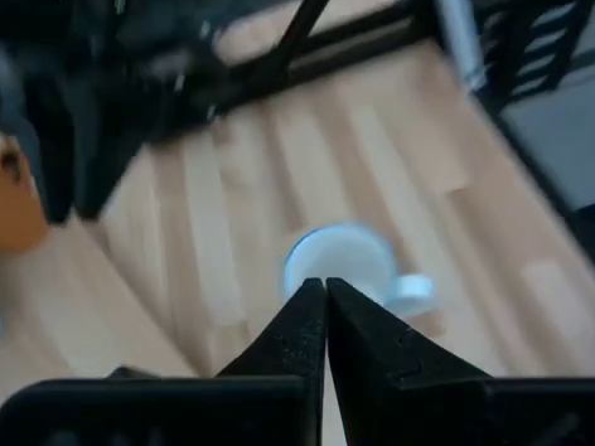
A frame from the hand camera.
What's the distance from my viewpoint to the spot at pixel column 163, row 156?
around 52.2 cm
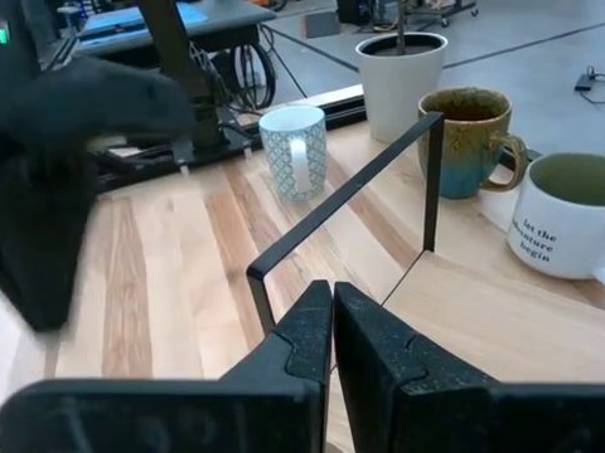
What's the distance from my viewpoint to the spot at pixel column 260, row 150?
around 69.2 cm
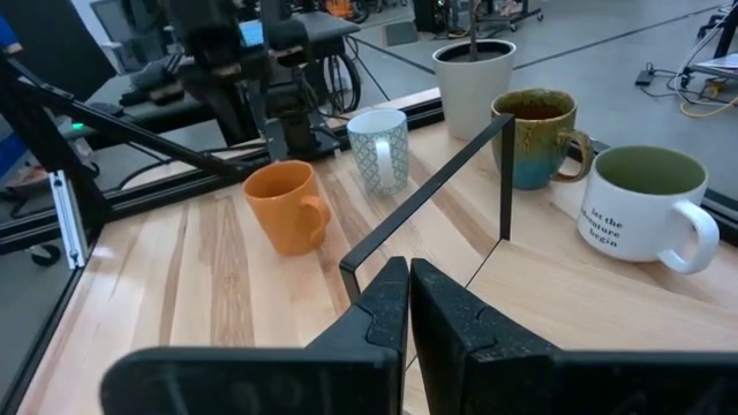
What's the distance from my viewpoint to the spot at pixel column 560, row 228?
around 43.9 cm
